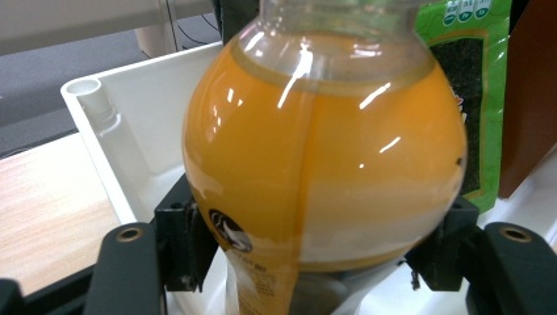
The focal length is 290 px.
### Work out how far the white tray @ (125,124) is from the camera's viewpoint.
0.174 meters from the camera.

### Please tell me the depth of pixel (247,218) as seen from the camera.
Approximately 0.055 meters.

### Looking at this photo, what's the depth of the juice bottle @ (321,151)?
The depth is 0.050 meters.

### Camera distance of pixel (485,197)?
Estimated at 0.171 meters.

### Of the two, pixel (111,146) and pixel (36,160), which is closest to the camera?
The nearer one is pixel (111,146).

